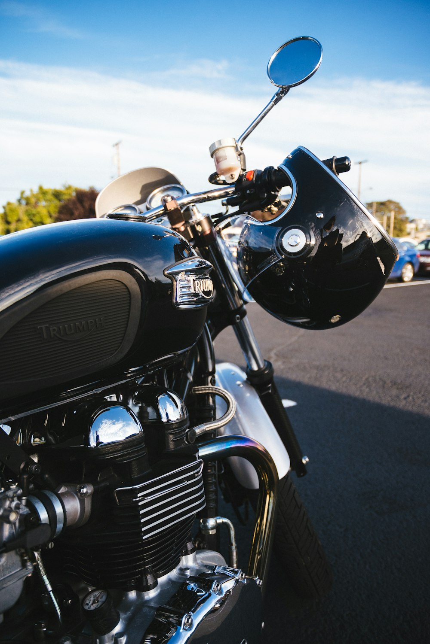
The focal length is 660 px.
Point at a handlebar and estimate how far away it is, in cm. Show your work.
Location: (236, 193)
Edge pixels: (107, 216), (348, 164)
Apparent size = √((348 − 107)² + (216 − 164)²) = 247 px
Real size ≈ 43.3 cm
Distance = focal length × real size ÷ apparent size = 660 × 43.3 ÷ 247 = 115.7 cm
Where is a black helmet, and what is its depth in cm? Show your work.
Location: (316, 251)
Edge pixels: (313, 328), (316, 157)
Apparent size = √((316 − 313)² + (328 − 157)²) = 171 px
Real size ≈ 28.4 cm
Distance = focal length × real size ÷ apparent size = 660 × 28.4 ÷ 171 = 109.6 cm
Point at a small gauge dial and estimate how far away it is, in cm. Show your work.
Location: (162, 193)
Edge pixels: (146, 202), (183, 186)
Apparent size = √((183 − 146)² + (202 − 186)²) = 40 px
Real size ≈ 8.1 cm
Distance = focal length × real size ÷ apparent size = 660 × 8.1 ÷ 40 = 133.7 cm
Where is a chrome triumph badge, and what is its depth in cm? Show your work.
Location: (191, 283)
Edge pixels: (189, 257), (193, 308)
Apparent size = √((193 − 189)² + (308 − 257)²) = 51 px
Real size ≈ 7.5 cm
Distance = focal length × real size ÷ apparent size = 660 × 7.5 ÷ 51 = 97.1 cm
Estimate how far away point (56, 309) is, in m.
0.85
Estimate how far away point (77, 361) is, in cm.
87.1
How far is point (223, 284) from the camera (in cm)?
123.2
